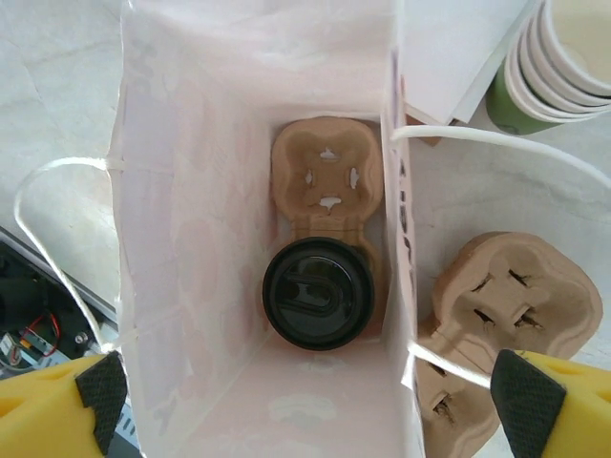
How far should the jaws open to grab the black lid @ <317, 281> in mm? Reply in plain English.

Side to side, the width of the black lid @ <317, 281> is about 85 millimeters.

How far into the scene is the black lid @ <317, 281>, counting from the camera in mm? Reply in plain English.

Relative to the camera, the black lid @ <317, 281> sits at a depth of 282 millimeters.

